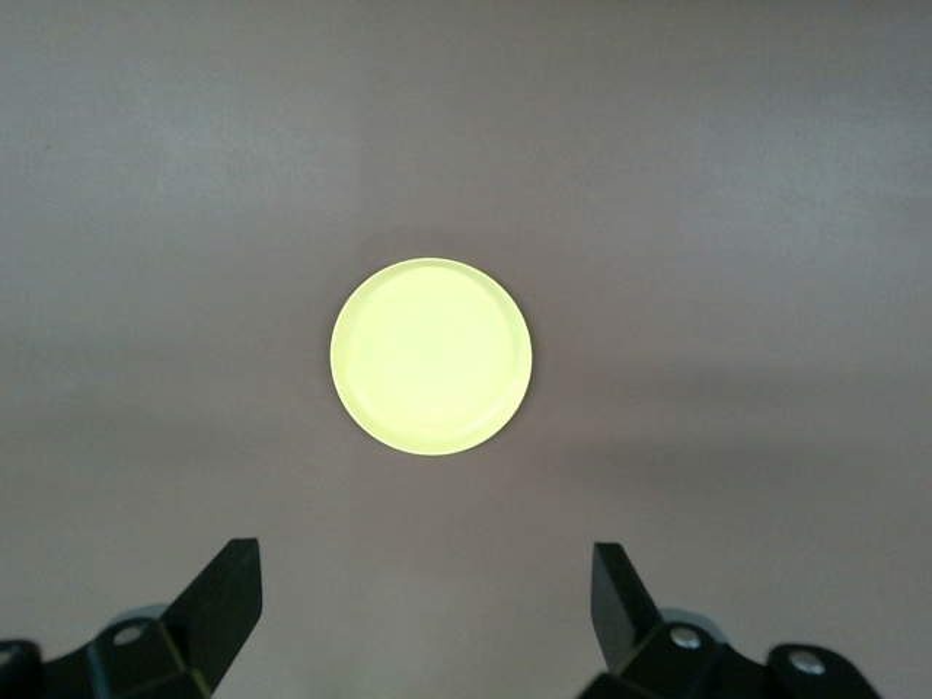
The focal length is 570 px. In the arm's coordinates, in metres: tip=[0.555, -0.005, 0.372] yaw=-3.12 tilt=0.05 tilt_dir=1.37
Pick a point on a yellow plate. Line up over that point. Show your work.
Yellow plate: at (431, 338)
Going straight down, the gripper lands at: (458, 350)
Error right in the image ≈ -0.025 m
Error up in the image ≈ 0.012 m
Image right, in the arm's axes = (cos(yaw), sin(yaw)) = (cos(-3.12), sin(-3.12)) = (-1.000, -0.022)
Image up, in the arm's axes = (-sin(yaw), cos(yaw)) = (0.022, -1.000)
Move = error right × image right + error up × image up = -0.025 × (-1.000, -0.022) + 0.012 × (0.022, -1.000) = (0.025, -0.011) m
Goal = tip + move = (0.555, -0.005) + (0.025, -0.011) = (0.580, -0.016) m
Distance to move = √(0.025² + (-0.011)²) = 0.027 m
Lined up before moving (within 0.02 m)? 0.027 ≥ 0.02, so no
